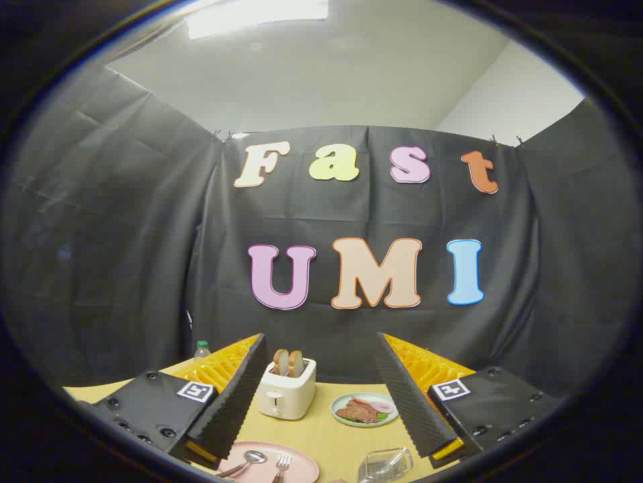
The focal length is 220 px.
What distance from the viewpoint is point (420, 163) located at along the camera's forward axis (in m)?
0.933

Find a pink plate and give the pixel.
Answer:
[303, 463]

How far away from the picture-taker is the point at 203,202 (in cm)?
105.6

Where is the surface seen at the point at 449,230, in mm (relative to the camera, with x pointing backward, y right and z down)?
(-815, 540, -59)

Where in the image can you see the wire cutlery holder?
(386, 464)

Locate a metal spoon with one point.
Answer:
[250,458]

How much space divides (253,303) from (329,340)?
366 mm

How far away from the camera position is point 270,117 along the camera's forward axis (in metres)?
2.201

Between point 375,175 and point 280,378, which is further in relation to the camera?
point 375,175

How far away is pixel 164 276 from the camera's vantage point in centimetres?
79.8

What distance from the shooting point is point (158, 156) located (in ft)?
2.608

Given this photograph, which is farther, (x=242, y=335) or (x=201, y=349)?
(x=242, y=335)

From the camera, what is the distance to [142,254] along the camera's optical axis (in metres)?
0.710

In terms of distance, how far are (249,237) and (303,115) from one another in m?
2.110

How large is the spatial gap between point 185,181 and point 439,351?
1.504 m

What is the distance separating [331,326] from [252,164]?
1.038 meters

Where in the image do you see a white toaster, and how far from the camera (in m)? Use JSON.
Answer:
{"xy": [287, 394], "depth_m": 0.397}

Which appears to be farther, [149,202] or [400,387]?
[149,202]

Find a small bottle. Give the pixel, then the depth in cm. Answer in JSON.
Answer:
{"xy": [201, 349], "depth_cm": 47.4}

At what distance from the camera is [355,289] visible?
824 mm

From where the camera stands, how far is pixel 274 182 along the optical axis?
1.056 metres

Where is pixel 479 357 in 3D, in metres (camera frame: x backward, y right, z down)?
(-0.613, 0.665, 0.555)
